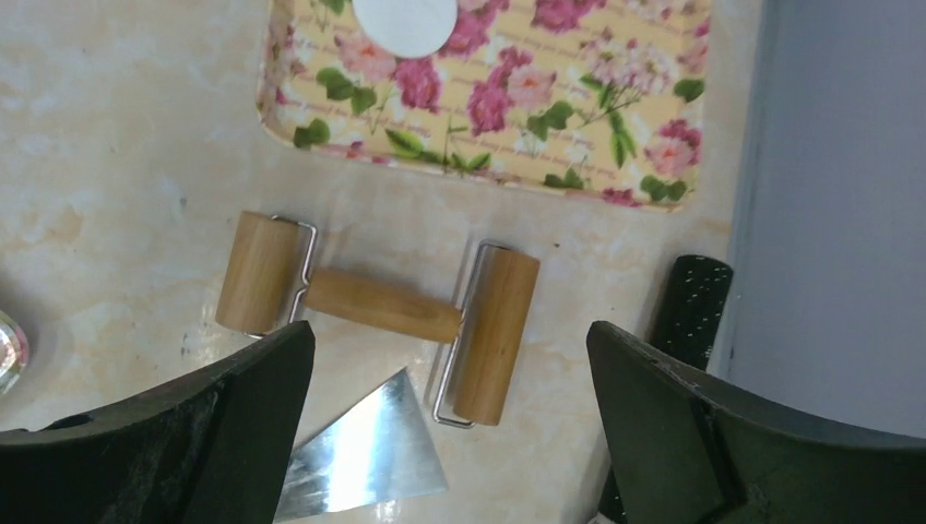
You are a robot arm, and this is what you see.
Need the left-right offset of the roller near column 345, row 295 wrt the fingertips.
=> 0.061 m to the left.
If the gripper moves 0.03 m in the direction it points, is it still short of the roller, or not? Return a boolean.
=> True
